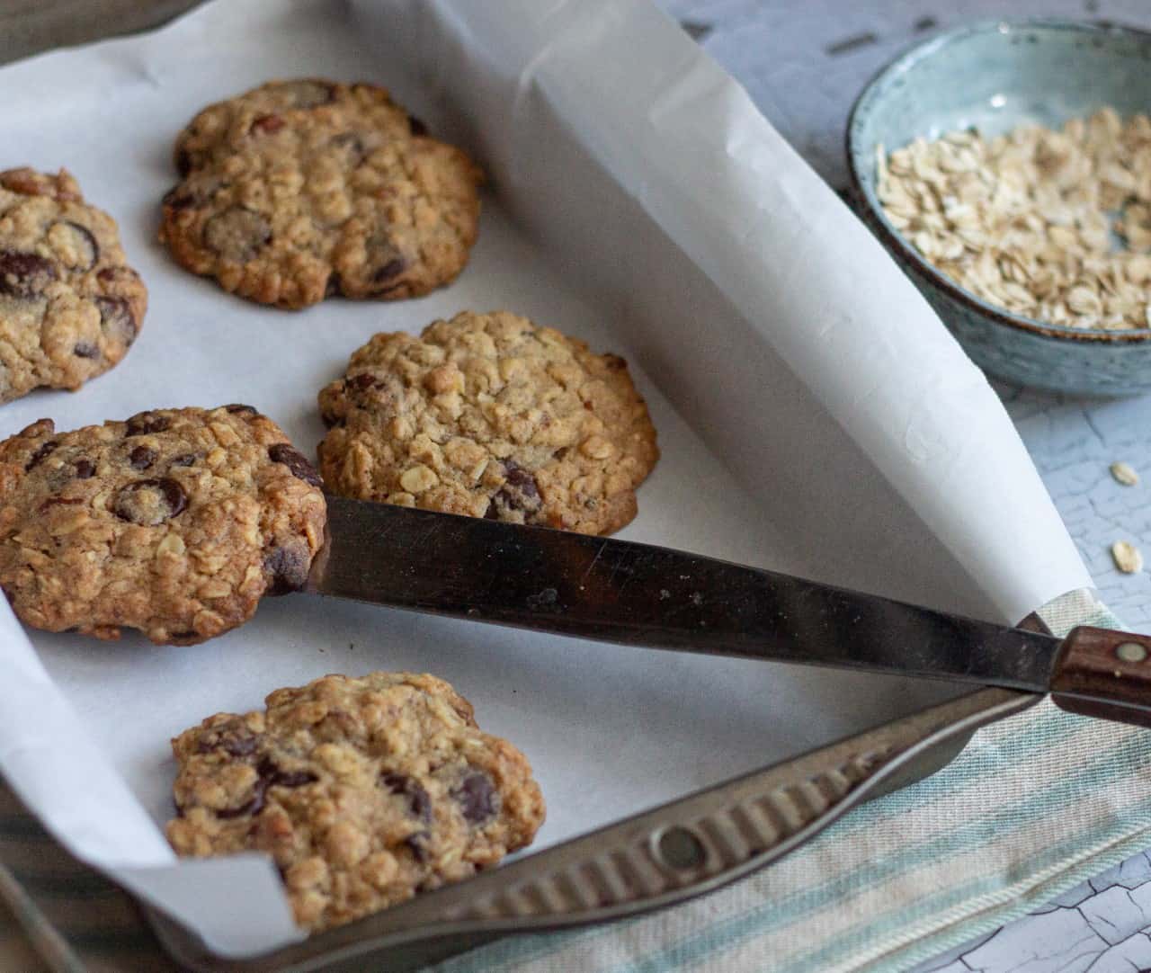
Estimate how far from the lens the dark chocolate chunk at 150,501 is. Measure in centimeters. 45
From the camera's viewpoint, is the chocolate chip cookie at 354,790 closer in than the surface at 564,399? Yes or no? yes
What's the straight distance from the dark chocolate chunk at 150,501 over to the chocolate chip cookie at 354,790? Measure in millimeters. 85
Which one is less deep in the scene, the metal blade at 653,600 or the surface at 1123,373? metal blade at 653,600
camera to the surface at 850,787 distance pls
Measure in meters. 0.40
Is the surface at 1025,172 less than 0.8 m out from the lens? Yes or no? yes
